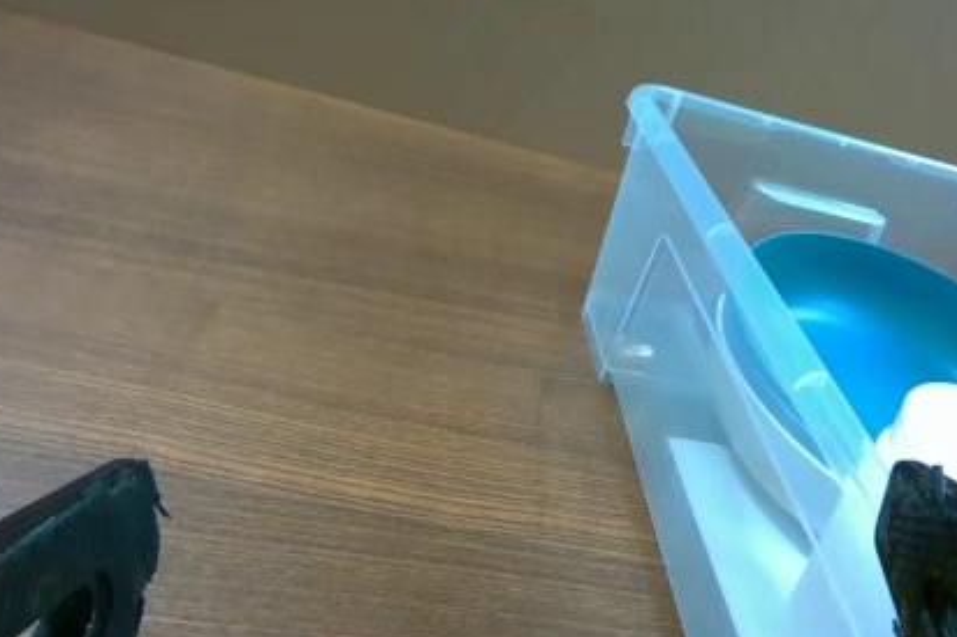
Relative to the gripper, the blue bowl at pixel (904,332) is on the right.
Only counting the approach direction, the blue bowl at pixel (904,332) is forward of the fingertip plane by 29.7 centimetres.
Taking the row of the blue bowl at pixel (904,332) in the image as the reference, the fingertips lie below it.
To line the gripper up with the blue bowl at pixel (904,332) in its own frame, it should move 22.3 centimetres right and 17.4 centimetres down.
